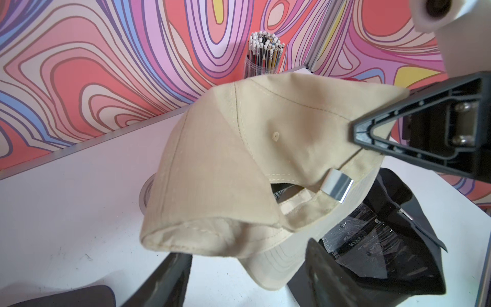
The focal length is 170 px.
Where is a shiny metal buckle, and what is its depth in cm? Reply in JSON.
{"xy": [336, 189], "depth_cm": 14.2}
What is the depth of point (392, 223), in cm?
33.2
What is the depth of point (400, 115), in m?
0.136
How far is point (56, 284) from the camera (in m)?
0.256
